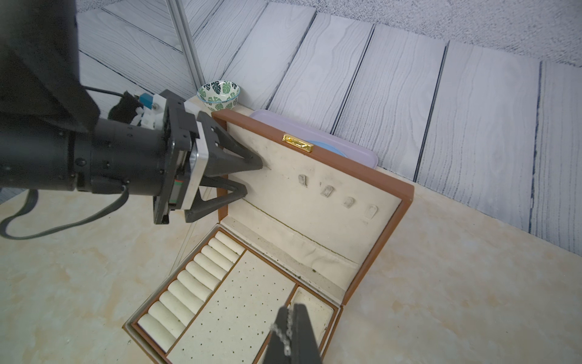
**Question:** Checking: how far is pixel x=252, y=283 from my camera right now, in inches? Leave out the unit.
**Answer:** 10.9

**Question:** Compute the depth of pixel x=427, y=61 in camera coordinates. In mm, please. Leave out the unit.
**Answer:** 384

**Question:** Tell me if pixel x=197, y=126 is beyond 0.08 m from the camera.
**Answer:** yes

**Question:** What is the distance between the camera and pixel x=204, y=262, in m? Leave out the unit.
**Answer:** 0.290

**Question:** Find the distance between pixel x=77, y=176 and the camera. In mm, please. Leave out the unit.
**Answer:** 149

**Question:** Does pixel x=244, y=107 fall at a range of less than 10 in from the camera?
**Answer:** no

